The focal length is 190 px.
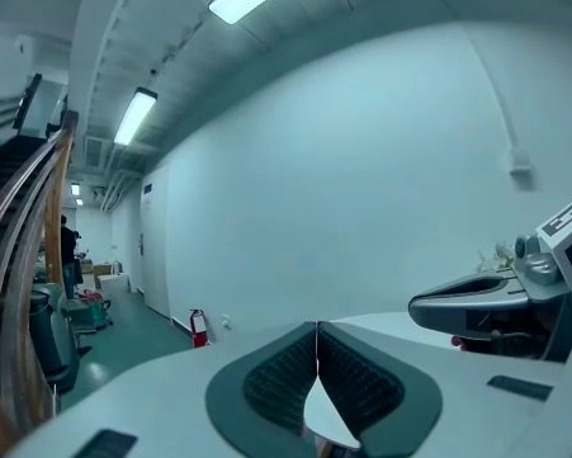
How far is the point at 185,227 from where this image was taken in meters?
1.90

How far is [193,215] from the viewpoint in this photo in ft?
5.90

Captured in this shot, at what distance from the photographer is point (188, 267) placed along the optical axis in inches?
73.32

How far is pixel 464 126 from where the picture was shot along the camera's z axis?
0.53 metres

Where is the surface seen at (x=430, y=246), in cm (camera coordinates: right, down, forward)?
(57.9, 7.5, 64.3)

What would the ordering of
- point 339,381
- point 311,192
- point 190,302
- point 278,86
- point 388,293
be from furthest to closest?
point 190,302 → point 278,86 → point 311,192 → point 388,293 → point 339,381

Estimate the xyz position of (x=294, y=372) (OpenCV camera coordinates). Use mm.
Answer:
(2, 69, 81)

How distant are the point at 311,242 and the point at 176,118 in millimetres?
2581

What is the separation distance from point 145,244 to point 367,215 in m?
3.23

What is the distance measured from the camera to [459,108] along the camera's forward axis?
53.7 cm

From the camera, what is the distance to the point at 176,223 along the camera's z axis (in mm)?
2037

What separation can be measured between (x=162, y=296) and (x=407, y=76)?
3264 mm

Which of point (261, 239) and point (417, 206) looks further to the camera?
point (261, 239)

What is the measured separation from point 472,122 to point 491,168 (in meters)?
0.21

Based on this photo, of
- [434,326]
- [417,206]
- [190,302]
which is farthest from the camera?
[190,302]

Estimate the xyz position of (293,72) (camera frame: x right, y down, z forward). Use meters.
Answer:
(0.020, -1.071, 1.106)

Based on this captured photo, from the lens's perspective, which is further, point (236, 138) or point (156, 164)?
point (156, 164)

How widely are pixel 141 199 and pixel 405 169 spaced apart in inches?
145.64

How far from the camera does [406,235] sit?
0.70 meters

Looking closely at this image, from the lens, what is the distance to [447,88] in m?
0.56

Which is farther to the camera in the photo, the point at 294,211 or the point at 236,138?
the point at 236,138

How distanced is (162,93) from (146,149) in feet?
3.64

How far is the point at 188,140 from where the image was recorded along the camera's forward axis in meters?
2.01
